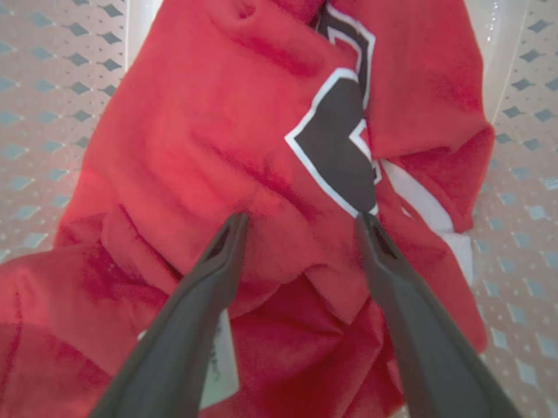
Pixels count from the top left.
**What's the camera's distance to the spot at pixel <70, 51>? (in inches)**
About 5.3 inches from the camera.

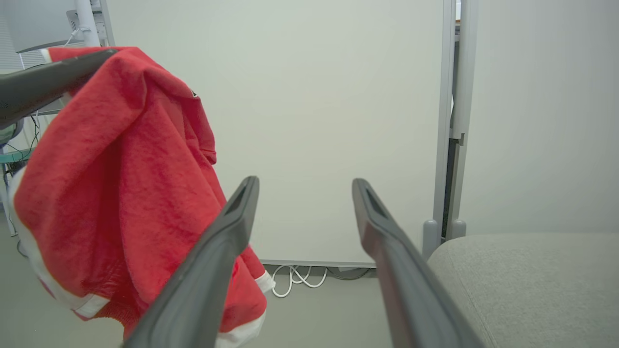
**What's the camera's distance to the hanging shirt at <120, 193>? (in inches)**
About 5.4 inches from the camera.

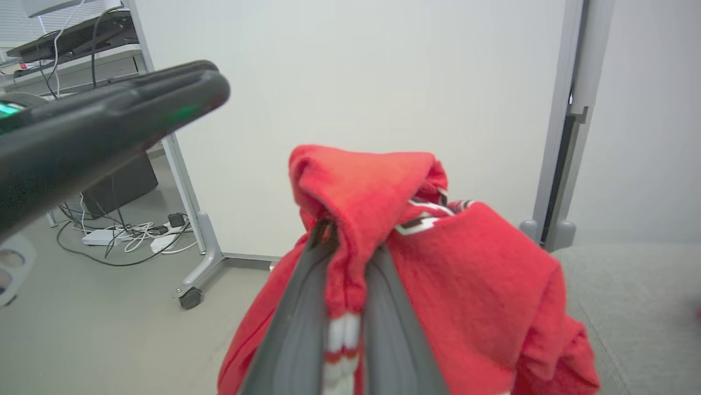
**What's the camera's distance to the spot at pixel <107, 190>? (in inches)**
About 64.5 inches from the camera.

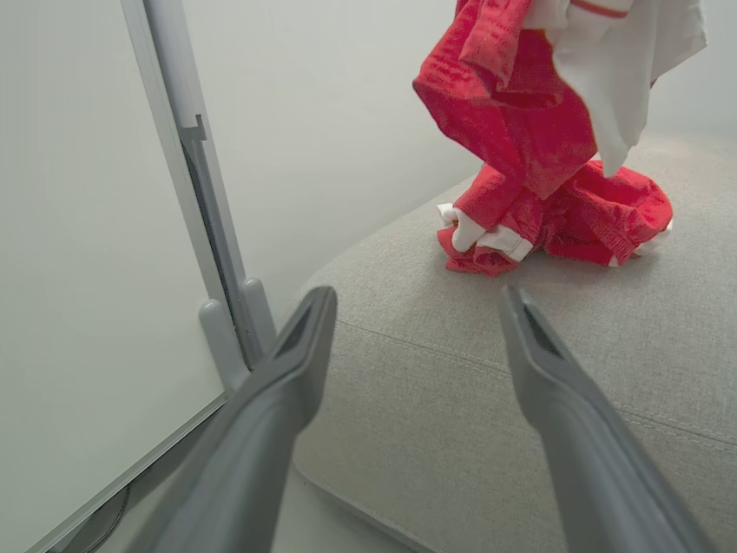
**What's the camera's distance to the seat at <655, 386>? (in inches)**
About 10.3 inches from the camera.

